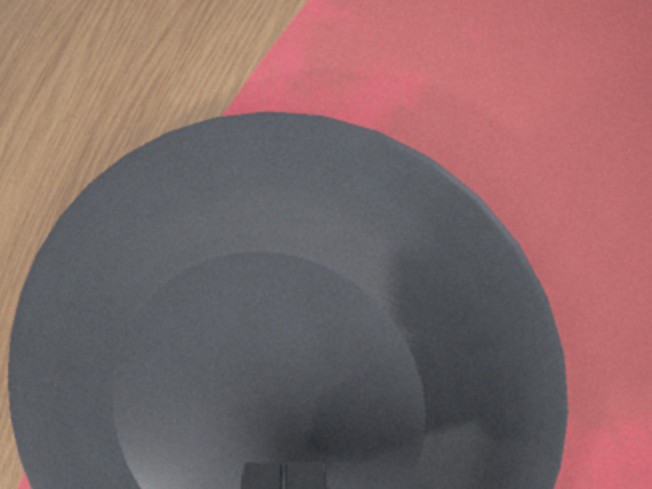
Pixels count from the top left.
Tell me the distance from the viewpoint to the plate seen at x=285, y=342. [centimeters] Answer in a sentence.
The camera sees the plate seen at x=285, y=342 at a depth of 15.7 centimeters.
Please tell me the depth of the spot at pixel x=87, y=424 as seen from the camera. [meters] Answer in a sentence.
The spot at pixel x=87, y=424 appears at a camera distance of 0.159 meters.
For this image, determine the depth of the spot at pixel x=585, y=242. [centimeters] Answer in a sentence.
The estimated depth of the spot at pixel x=585, y=242 from the camera is 15.2 centimeters.
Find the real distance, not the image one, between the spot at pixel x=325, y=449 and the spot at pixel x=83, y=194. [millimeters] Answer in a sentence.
Going straight from the spot at pixel x=325, y=449 to the spot at pixel x=83, y=194 covers 137 millimeters.
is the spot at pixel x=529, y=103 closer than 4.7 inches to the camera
no
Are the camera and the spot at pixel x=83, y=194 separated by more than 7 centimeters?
yes
